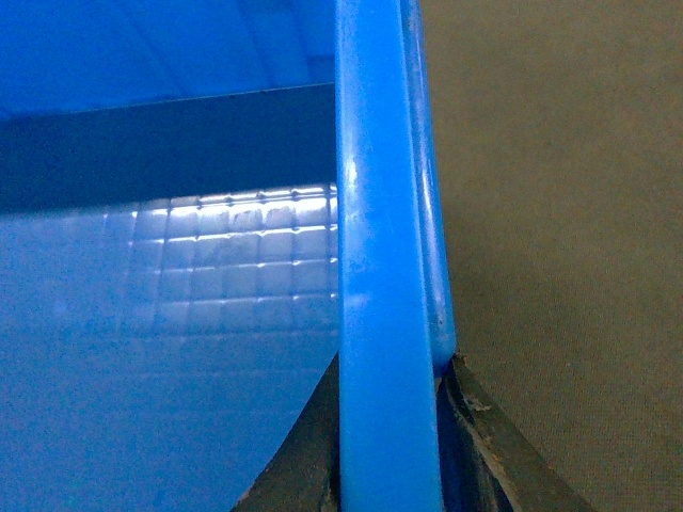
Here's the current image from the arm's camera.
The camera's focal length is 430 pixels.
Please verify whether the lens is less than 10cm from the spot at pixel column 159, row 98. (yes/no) No
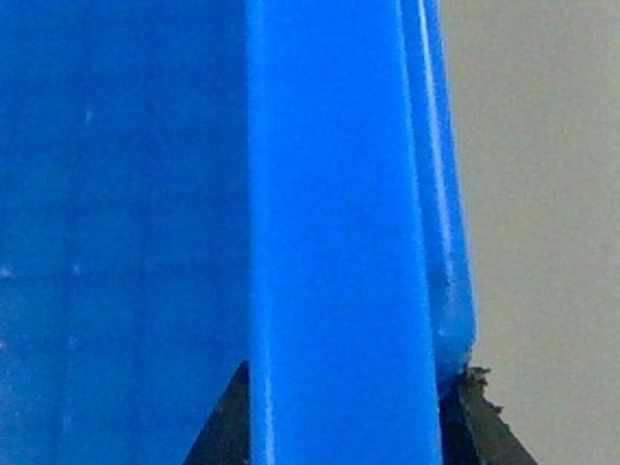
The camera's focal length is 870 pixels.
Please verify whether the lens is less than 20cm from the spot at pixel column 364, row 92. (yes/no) Yes
